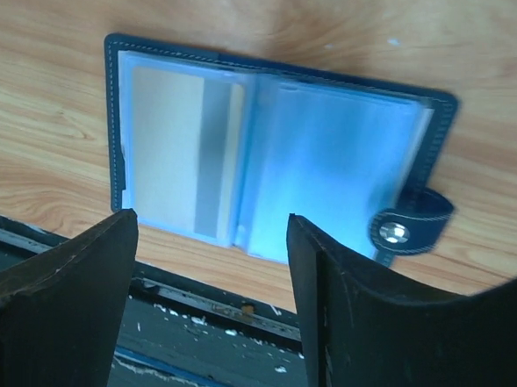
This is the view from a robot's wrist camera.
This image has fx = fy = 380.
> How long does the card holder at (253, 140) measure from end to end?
approx. 6 inches
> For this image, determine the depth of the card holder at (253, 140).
approx. 7 inches
